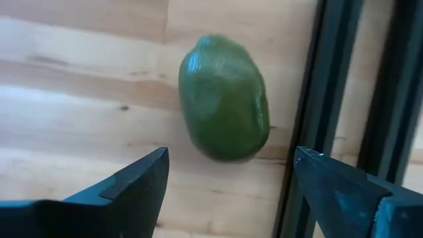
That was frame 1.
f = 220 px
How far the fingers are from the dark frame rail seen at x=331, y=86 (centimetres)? 8.3 cm.
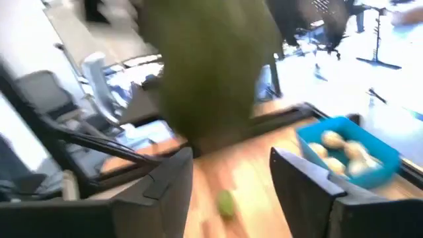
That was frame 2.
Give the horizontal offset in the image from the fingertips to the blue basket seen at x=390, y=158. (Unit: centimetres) 31.7 cm right.
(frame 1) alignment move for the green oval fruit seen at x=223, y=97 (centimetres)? 0.6 cm left, 2.8 cm up.
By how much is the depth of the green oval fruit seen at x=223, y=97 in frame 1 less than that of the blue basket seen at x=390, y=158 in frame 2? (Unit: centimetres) 29.1 cm.
